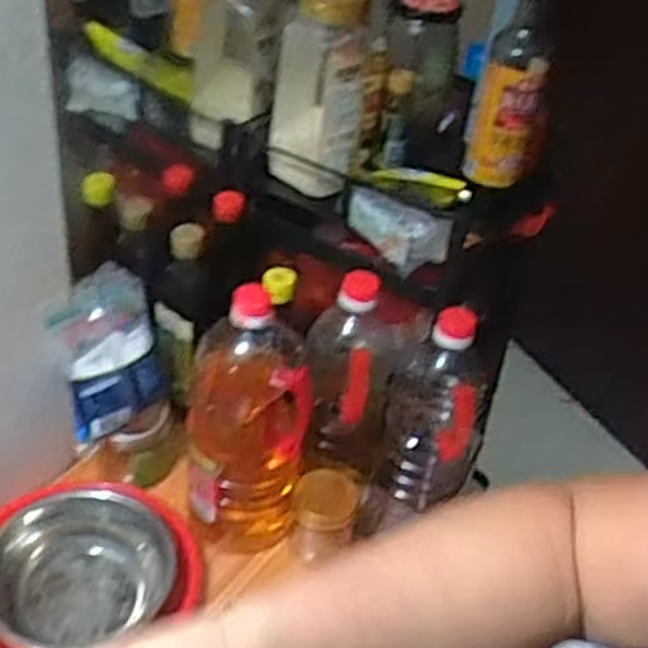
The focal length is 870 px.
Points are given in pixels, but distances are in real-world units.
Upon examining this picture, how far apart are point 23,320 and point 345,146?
352 millimetres

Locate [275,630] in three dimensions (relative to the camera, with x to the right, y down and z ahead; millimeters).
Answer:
(-18, 115, 321)

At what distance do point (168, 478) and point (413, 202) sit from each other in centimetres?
36.7

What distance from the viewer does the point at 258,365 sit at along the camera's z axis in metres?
0.769

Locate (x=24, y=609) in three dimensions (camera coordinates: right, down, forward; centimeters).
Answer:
(-27.0, 25.8, 77.4)

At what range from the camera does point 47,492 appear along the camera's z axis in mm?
816

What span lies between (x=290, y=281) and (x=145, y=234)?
146 millimetres

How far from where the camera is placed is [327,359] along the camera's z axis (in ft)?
2.641

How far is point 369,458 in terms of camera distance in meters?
0.860

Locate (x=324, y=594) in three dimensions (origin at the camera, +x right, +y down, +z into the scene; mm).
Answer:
(0, 107, 340)

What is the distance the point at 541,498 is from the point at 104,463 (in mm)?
543

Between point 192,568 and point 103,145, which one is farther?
point 103,145

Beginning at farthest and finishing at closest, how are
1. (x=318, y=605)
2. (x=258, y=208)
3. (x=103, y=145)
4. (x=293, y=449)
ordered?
(x=103, y=145)
(x=258, y=208)
(x=293, y=449)
(x=318, y=605)

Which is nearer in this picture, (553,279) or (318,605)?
(318,605)

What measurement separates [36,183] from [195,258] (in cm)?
17.4

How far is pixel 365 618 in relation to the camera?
34.4 centimetres

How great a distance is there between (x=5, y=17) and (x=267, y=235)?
1.169 feet

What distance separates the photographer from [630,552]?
369mm

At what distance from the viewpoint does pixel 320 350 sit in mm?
801

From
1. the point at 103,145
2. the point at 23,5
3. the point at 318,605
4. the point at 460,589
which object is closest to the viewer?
the point at 318,605

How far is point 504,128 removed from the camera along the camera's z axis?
2.777 ft

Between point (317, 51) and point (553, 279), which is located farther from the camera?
point (553, 279)

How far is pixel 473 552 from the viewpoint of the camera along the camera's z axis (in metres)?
0.386
